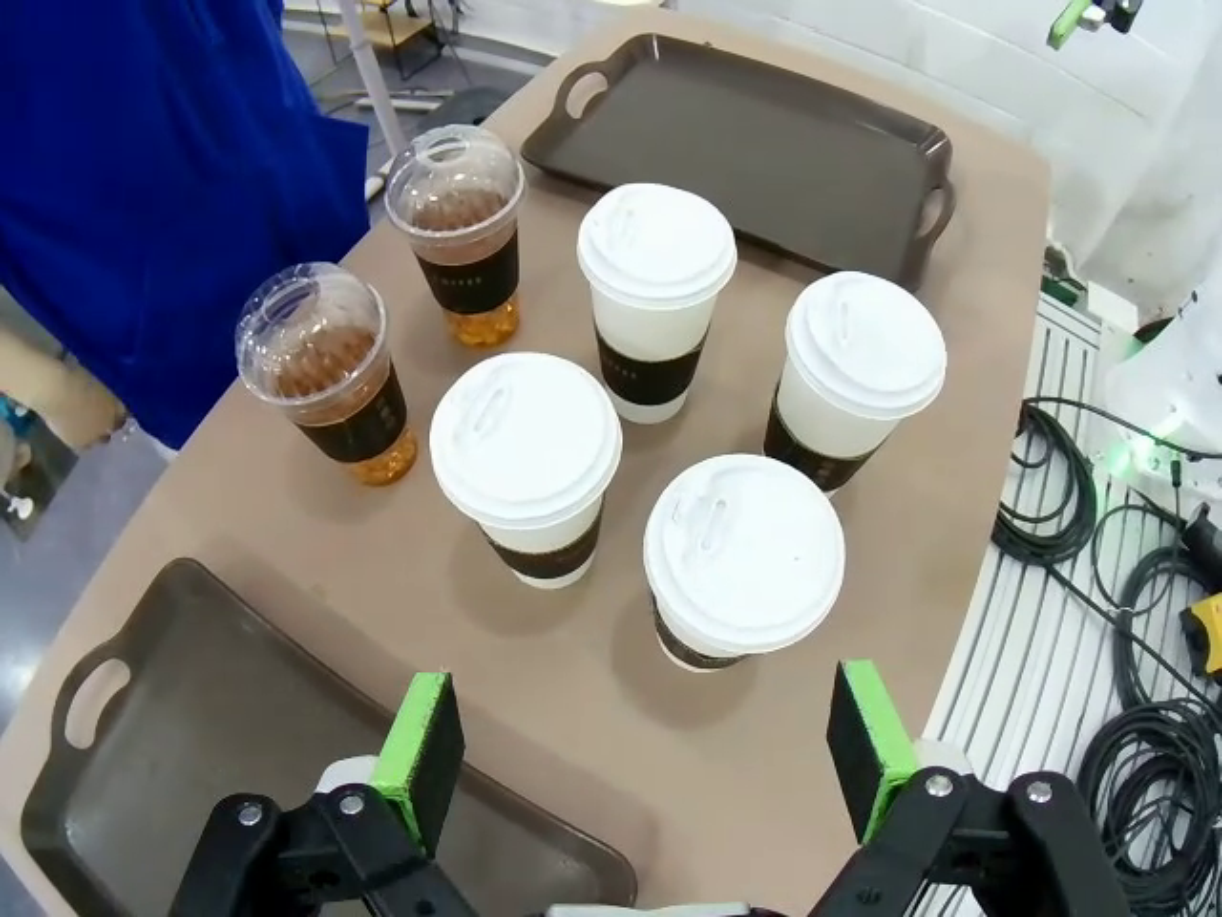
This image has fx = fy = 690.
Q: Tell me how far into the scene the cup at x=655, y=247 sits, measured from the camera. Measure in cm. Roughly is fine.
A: 36 cm
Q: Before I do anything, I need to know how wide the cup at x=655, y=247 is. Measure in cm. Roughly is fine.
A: 8 cm
